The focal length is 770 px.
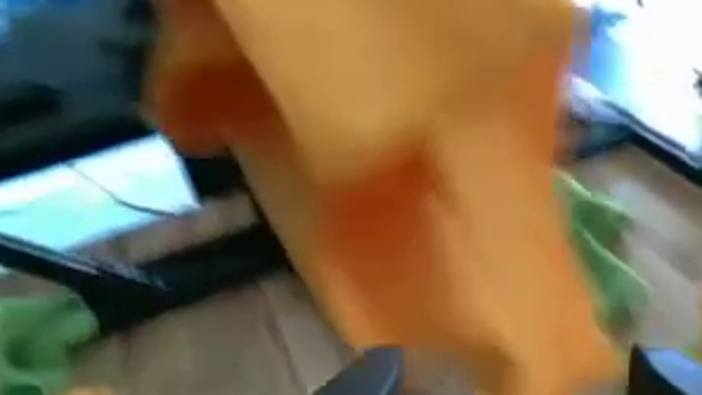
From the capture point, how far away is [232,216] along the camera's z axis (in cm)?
82.7

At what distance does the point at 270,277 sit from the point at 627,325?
331mm

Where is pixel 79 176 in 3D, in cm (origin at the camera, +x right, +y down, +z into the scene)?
(-33.1, -2.4, 100.5)

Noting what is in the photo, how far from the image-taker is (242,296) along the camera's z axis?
715 millimetres

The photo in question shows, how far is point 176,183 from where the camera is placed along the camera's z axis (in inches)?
36.72

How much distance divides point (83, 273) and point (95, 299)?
40 mm

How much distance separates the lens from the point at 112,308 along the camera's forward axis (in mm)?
712

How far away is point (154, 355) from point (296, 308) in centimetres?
12.4

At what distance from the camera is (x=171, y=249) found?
78.9cm

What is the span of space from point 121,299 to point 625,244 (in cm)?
44.4

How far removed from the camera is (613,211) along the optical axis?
645 millimetres

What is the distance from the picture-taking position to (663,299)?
1.901ft

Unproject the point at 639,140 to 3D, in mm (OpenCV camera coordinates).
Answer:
(302, -60, 776)

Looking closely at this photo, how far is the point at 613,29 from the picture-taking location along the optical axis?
3.35 m

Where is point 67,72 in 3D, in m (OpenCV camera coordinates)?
(-0.394, -0.174, 1.157)

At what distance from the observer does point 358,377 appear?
91 mm
